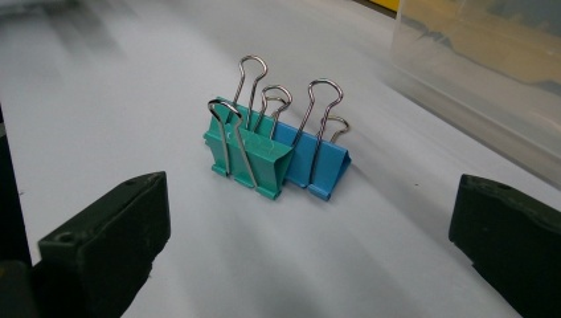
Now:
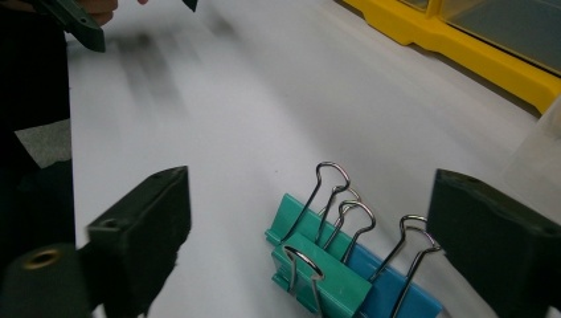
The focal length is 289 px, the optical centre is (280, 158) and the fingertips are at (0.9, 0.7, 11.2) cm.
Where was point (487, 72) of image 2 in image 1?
out of view
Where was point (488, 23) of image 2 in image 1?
out of view
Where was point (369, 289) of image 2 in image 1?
[290, 150]
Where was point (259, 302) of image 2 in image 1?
[202, 190]
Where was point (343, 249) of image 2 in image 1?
[268, 128]
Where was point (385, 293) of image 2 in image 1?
[305, 156]
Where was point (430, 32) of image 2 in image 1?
out of view
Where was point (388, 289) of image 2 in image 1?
[306, 151]
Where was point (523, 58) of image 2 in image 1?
out of view
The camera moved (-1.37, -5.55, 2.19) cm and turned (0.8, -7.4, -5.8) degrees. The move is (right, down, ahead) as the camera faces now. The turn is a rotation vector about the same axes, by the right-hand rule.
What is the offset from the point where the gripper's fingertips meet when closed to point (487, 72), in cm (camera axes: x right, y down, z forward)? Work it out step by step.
In image 1: out of view, so can't triangulate
Depth ≈ 19.4 cm
Right of the camera ≈ 14.1 cm
Down from the camera ≈ -5.9 cm
From the fingertips = (right, down, depth) - fingertips = (14.1, -5.9, 19.4) - (0.9, 0.7, 11.2) = (13.2, -6.6, 8.2) cm
Between the fingers? no
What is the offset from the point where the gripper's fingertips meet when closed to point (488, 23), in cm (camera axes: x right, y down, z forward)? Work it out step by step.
In image 1: out of view, so can't triangulate
Depth ≈ 18.8 cm
Right of the camera ≈ 13.8 cm
Down from the camera ≈ -8.9 cm
From the fingertips = (right, down, depth) - fingertips = (13.8, -8.9, 18.8) - (0.9, 0.7, 11.2) = (12.9, -9.6, 7.6) cm
Between the fingers? no
